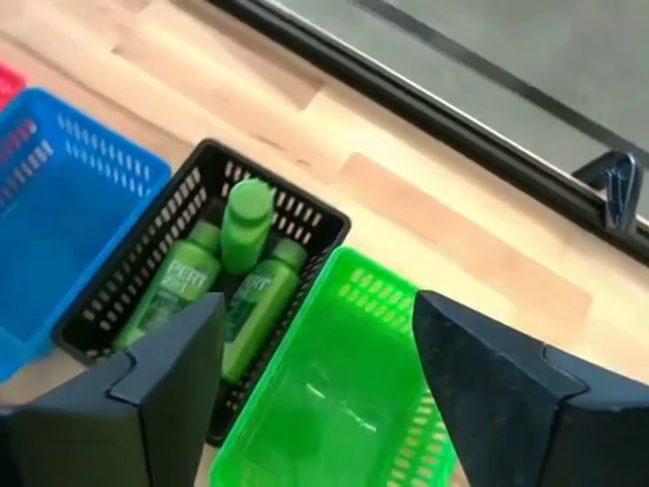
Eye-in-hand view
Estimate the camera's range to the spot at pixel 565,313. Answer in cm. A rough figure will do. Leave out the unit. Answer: 36
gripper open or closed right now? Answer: The gripper is open, with a clear gap between its two dark fingers.
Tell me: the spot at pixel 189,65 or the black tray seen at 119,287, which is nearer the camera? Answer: black tray seen at 119,287
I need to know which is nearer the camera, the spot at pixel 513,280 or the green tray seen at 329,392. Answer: green tray seen at 329,392
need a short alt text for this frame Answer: Wrist-camera view of a gripper above colorful plastic baskets on a wooden surface, with green bottles in one of them.
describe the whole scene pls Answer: Two dark gripper fingers reach in from the bottom of the frame over a light wood surface with a row of plastic baskets. The blue and green baskets look empty in the visible parts, while the black one between them holds three green bottles. A bit of something red shows at the left edge, and a black rail with a grey area beyond it runs across the upper right.
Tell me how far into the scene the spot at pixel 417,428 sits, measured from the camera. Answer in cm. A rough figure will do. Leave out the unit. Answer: 29
